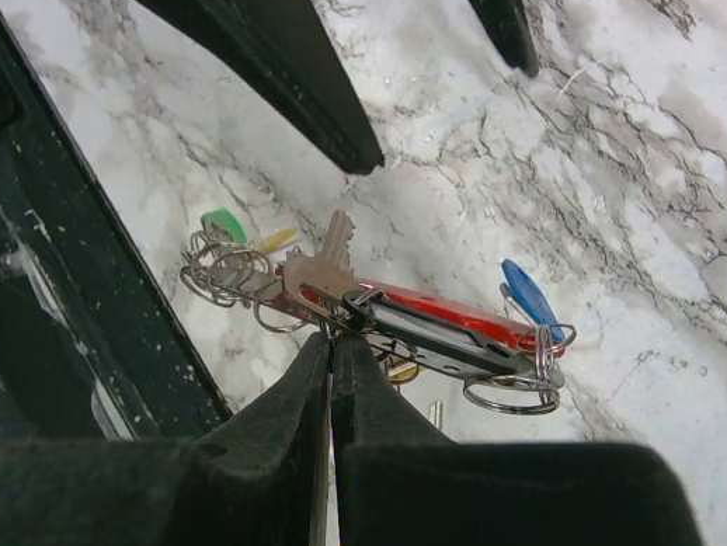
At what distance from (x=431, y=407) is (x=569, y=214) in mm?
151

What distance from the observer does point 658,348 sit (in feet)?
1.121

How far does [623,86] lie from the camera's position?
1.135 feet

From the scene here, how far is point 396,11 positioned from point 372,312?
288mm

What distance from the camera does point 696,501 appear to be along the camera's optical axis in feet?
1.110

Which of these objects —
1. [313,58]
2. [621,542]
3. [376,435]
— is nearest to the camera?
[621,542]

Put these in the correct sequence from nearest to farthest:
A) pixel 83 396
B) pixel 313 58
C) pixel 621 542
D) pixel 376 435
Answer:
pixel 621 542 < pixel 376 435 < pixel 313 58 < pixel 83 396

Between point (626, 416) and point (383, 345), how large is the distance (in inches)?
10.42

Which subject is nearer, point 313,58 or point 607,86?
point 313,58

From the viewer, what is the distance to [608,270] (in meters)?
0.346

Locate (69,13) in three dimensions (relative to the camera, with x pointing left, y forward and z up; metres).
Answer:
(0.208, 0.386, 0.183)

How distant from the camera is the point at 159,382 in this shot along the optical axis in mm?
376

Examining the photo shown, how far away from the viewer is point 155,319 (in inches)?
14.85

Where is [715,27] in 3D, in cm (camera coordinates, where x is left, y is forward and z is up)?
(-21.8, 34.0, 15.2)

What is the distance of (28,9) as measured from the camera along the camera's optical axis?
390mm

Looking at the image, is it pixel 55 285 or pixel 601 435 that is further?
pixel 55 285

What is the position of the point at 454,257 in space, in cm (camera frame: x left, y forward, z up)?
(-5.8, 35.6, 1.0)

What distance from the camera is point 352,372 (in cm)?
11.0

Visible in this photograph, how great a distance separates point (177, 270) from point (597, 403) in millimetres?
288

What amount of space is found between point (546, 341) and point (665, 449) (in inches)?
9.75

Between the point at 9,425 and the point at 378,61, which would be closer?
the point at 378,61

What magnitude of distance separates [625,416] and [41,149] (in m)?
0.432

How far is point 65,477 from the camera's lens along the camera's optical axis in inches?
1.28
